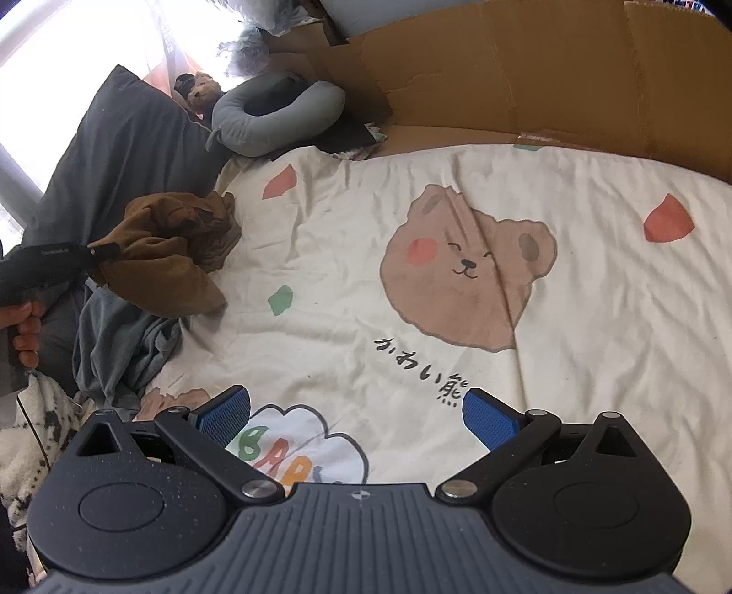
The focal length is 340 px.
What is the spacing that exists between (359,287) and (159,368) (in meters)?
0.37

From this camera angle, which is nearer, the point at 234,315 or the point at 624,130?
the point at 624,130

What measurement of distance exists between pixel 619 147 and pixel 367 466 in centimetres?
46.5

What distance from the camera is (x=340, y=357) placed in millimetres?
328

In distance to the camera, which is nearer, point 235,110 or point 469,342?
point 469,342

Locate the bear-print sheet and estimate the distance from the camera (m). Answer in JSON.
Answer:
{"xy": [571, 320], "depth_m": 0.238}

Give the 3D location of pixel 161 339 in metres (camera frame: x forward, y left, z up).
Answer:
(0.472, 0.317, -0.045)

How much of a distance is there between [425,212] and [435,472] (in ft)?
0.94

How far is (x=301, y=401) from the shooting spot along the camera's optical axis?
31.9cm

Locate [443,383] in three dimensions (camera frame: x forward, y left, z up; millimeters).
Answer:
(265, -66, -58)

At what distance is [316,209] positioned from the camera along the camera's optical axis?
51.2 centimetres

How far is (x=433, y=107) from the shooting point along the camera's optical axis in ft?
1.72

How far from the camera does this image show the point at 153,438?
3.03 inches

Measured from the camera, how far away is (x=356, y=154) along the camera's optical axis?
0.58m

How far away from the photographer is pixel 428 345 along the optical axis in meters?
0.29

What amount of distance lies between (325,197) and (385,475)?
42.5 cm

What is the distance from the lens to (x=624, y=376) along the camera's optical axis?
0.617 ft
